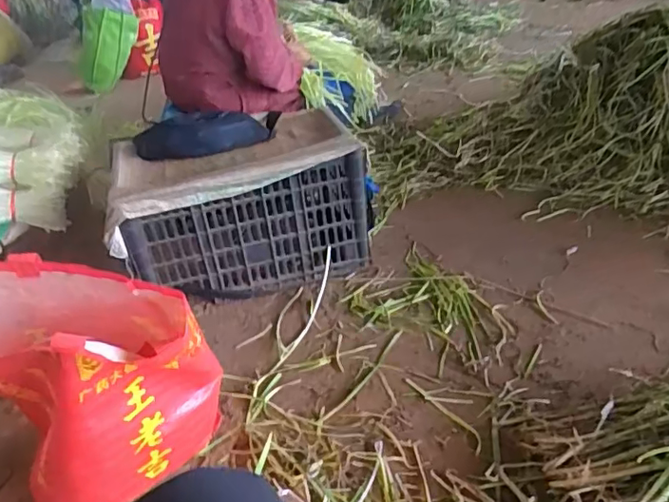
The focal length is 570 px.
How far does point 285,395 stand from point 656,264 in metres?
0.86

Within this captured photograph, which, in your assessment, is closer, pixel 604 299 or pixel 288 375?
pixel 288 375

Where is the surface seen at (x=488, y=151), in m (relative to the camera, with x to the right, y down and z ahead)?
(0.478, -0.307, 1.757)

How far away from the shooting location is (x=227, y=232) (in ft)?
3.88

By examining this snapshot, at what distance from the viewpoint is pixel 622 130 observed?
159.5cm

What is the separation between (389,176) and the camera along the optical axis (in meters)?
1.76

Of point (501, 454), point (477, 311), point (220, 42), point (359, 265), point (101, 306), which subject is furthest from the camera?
point (220, 42)

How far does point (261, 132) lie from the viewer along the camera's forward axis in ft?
4.32

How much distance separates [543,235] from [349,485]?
0.84 m

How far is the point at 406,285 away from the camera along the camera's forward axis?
124.1 centimetres

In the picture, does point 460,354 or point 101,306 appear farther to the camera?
point 460,354

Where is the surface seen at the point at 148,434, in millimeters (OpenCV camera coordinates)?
(-249, 247, 767)

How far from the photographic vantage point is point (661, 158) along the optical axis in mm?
1520

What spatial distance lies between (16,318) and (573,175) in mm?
1426

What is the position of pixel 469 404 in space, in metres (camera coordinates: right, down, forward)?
(0.226, 0.256, 0.949)

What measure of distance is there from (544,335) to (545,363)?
7.2cm

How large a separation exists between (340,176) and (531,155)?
0.79 metres

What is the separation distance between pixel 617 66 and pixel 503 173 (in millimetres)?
481

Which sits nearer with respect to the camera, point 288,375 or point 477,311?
point 288,375

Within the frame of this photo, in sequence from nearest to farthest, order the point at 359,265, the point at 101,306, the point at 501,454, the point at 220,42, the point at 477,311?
1. the point at 101,306
2. the point at 501,454
3. the point at 477,311
4. the point at 359,265
5. the point at 220,42

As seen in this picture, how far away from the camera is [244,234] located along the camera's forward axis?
3.905 feet

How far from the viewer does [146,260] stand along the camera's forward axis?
1158 millimetres

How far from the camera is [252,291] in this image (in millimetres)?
1254
